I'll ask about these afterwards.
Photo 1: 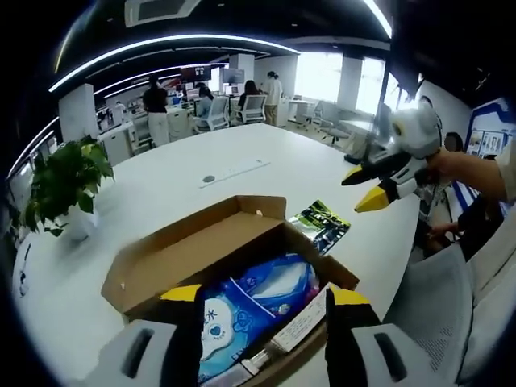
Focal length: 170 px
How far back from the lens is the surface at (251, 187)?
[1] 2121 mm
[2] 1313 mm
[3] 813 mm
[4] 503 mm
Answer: 4
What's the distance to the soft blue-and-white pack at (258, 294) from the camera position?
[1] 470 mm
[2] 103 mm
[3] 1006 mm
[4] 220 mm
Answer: 4
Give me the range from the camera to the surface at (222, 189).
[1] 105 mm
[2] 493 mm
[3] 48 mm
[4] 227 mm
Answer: 2
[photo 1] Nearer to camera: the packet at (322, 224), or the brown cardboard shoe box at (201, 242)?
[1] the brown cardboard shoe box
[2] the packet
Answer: 1
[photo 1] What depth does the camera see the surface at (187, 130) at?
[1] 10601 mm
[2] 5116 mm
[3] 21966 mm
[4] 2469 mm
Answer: 4
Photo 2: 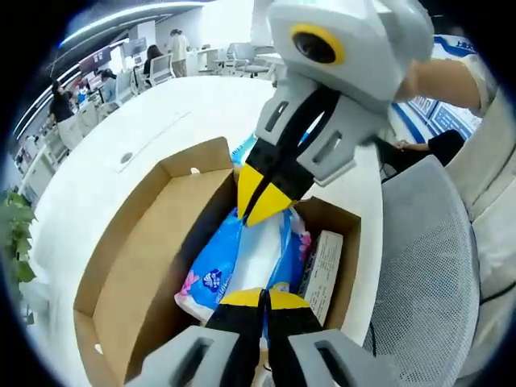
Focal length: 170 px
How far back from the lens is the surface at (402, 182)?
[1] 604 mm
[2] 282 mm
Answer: 2
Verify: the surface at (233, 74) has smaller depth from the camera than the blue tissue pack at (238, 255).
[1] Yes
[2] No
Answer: 2
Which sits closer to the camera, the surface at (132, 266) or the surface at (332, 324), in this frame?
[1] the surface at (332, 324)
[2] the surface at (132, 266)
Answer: 1
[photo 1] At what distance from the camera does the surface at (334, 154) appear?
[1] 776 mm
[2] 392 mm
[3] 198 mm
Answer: 1
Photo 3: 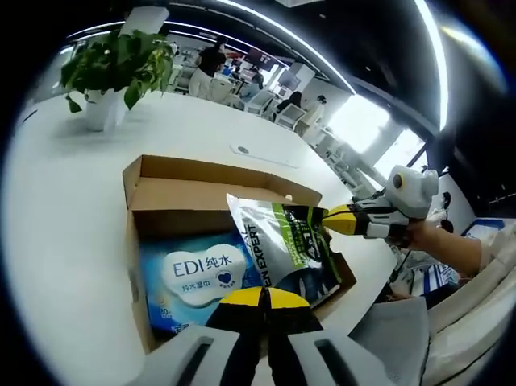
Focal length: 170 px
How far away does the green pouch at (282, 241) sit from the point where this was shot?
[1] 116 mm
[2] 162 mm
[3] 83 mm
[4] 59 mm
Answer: 2
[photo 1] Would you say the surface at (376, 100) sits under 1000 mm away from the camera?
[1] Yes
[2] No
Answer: 2
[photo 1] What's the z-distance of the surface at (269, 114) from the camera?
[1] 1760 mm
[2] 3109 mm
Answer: 2
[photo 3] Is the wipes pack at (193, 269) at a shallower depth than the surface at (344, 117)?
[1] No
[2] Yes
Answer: 2
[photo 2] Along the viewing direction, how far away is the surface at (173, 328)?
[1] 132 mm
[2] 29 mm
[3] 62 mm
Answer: 1
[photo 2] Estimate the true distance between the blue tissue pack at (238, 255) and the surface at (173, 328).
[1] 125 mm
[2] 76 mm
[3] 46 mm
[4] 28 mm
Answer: 1
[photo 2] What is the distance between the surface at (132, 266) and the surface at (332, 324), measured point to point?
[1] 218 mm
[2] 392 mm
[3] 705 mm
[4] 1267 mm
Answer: 1
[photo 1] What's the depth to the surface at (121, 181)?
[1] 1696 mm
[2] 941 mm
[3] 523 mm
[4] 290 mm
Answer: 3
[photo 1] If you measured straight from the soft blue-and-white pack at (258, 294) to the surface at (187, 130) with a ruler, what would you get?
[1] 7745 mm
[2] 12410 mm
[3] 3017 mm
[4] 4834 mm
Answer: 3
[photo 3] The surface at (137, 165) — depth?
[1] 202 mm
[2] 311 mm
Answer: 1
